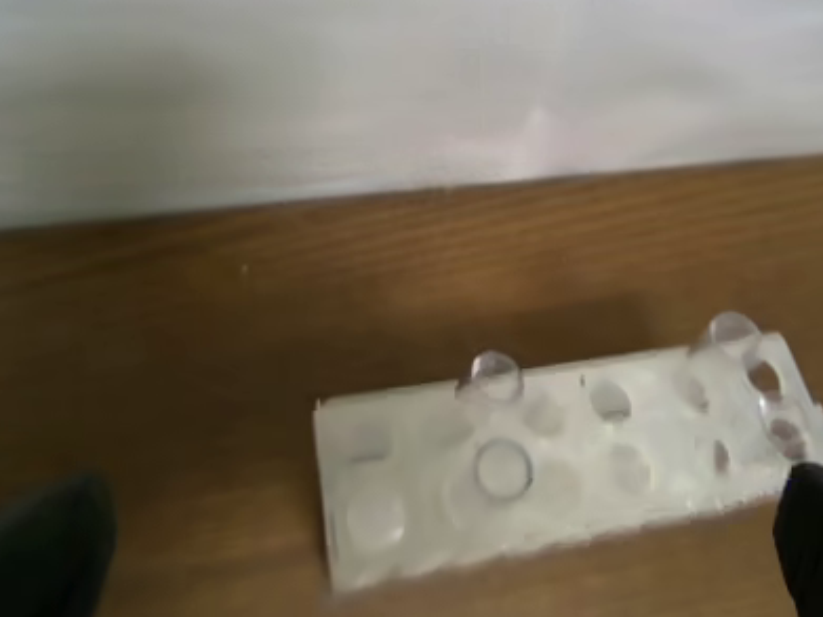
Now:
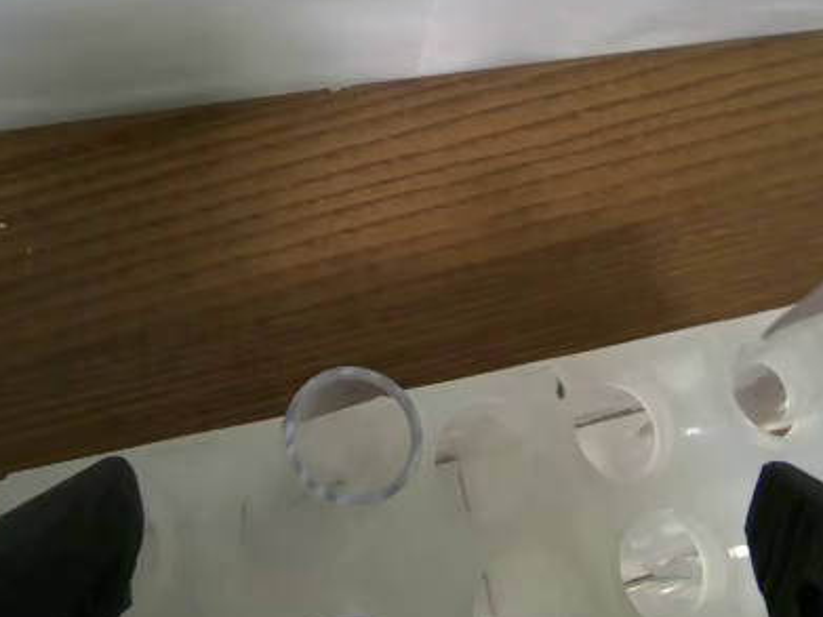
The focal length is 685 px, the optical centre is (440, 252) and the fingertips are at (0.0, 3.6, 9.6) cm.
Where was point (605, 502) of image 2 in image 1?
[605, 442]
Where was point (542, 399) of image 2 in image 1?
[573, 385]
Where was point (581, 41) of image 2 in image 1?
[615, 162]
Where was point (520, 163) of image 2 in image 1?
[570, 245]
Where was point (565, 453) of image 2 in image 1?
[586, 414]
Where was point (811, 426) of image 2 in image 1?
[716, 411]
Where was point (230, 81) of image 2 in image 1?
[381, 182]
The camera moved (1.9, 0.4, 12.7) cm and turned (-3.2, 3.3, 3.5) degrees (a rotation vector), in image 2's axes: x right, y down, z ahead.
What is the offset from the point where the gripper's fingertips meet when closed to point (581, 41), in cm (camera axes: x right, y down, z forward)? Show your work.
In image 1: (615, 162)
Lens distortion: small
With the camera's turn undone = (615, 162) rotated by (3.2, -3.3, -3.5) degrees = (568, 115)
Disparity in y = 115 − 41 = 74 px
Pixels from centre = 115 − 252 = -137 px
Depth = (focal length × move down − pixels from centre × move ahead) ÷ disparity = (685 × 0.4 − (-137) × 12.7) ÷ 74 = (274 − (-1739.9)) ÷ 74 = 2013.9 ÷ 74 = 27.2 cm
Right of the camera = (x − centre x) × depth ÷ focal length = (581 − 440) × 27.2 ÷ 685 = 5.6 cm
Down from the camera = (y − centre y) × depth ÷ focal length = (41 − 252) × 27.2 ÷ 685 = -8.4 cm
From the fingertips = (right, down, depth) − fingertips = (5.6, -8.4, 27.2) − (0.0, 3.6, 9.6) = (5.6, -12.0, 17.6) cm
Would closing now pinch that exact spot? no
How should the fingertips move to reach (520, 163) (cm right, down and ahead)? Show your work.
In image 1: (570, 245)
Lens distortion: small
With the camera's turn undone = (570, 245) rotated by (3.2, -3.3, -3.5) degrees = (528, 200)
Disparity in y = 200 − 163 = 37 px
Pixels from centre = 200 − 252 = -52 px
Depth = (focal length × move down − pixels from centre × move ahead) ÷ disparity = (685 × 0.4 − (-52) × 12.7) ÷ 37 = (274 − (-660.4)) ÷ 37 = 934.4 ÷ 37 = 25.3 cm
Right of the camera = (x − centre x) × depth ÷ focal length = (520 − 440) × 25.3 ÷ 685 = 3.0 cm
Down from the camera = (y − centre y) × depth ÷ focal length = (163 − 252) × 25.3 ÷ 685 = -3.3 cm
From the fingertips = (right, down, depth) − fingertips = (3.0, -3.3, 25.3) − (0.0, 3.6, 9.6) = (3.0, -6.9, 15.7) cm
Would closing now pinch that exact spot? no
